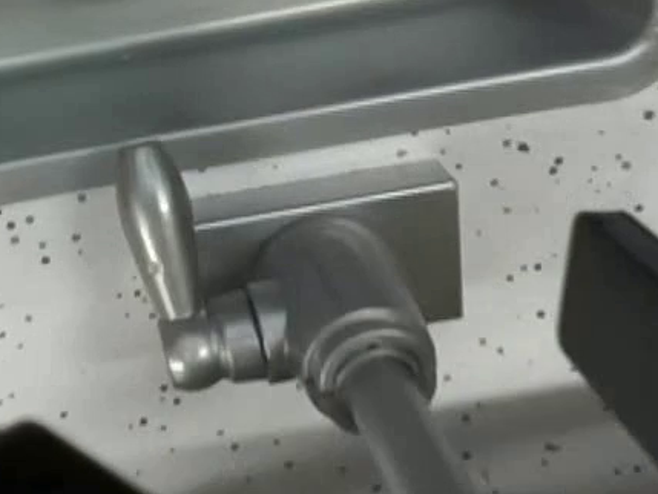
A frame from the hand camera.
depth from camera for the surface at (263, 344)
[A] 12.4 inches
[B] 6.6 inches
A
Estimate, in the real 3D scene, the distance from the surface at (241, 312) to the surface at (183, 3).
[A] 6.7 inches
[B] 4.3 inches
B
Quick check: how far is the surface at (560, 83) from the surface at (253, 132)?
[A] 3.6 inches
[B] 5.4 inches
A
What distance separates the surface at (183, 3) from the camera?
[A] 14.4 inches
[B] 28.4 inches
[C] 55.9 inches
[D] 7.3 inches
A
